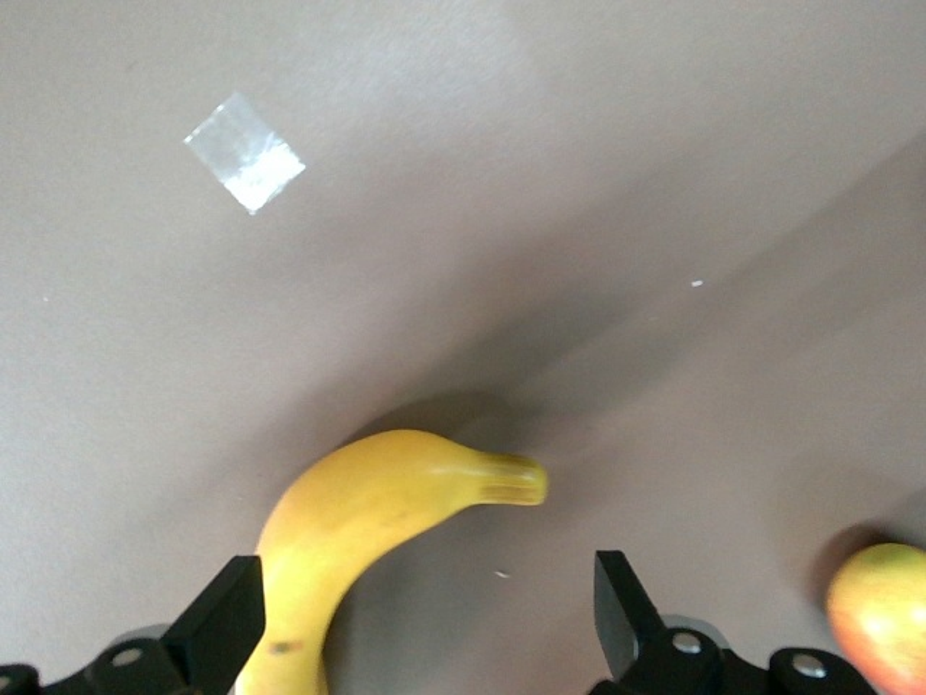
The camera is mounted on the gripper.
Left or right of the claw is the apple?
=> Right
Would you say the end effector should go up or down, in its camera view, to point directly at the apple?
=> Down
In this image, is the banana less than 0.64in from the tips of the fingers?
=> Nope
